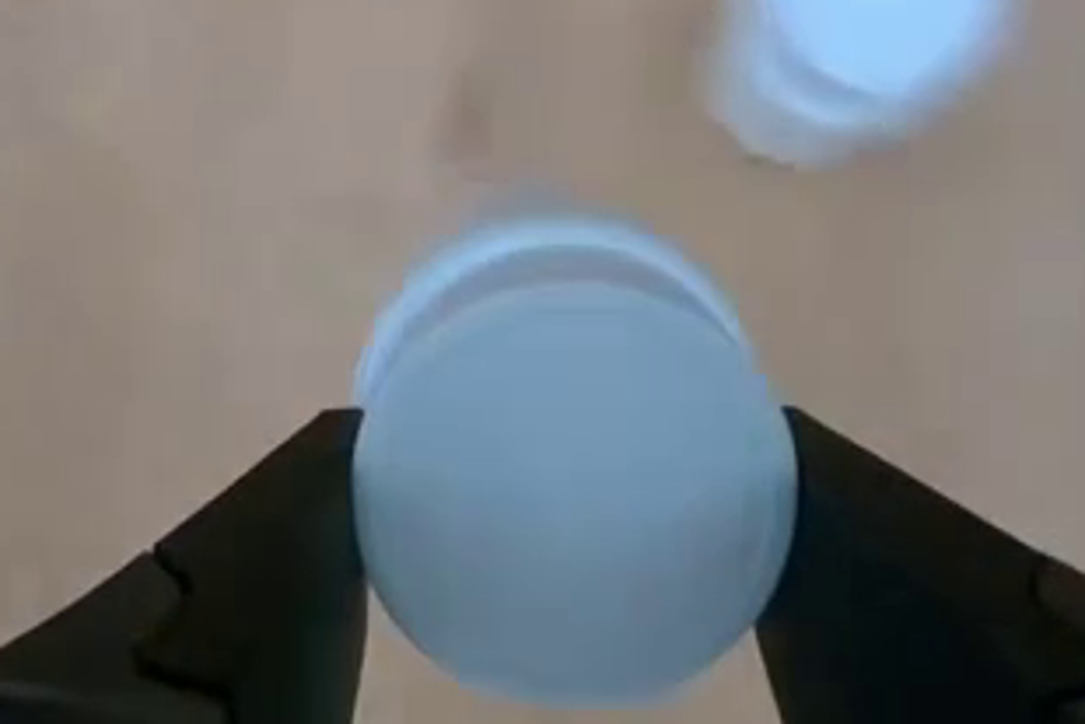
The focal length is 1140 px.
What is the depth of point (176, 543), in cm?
7.6
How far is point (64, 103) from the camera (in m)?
0.273
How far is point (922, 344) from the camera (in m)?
0.247
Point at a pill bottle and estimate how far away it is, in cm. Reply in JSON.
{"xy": [572, 487], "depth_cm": 9.0}
